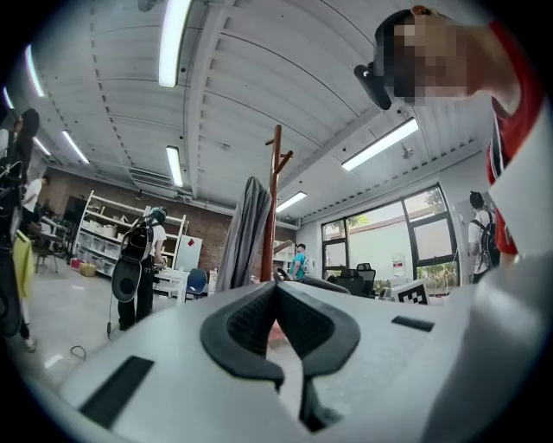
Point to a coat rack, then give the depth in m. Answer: (274, 203), 0.43 meters
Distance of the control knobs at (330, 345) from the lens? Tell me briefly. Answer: I don't see any control knobs in this image.
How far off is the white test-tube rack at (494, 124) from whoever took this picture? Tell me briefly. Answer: No white test-tube rack in view, so I can't say.
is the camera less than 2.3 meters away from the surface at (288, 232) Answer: No.
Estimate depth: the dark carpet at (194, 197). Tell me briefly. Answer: This image doesn't seem to have a dark carpet in it.
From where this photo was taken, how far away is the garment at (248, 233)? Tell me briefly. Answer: 0.34 meters, roughly.
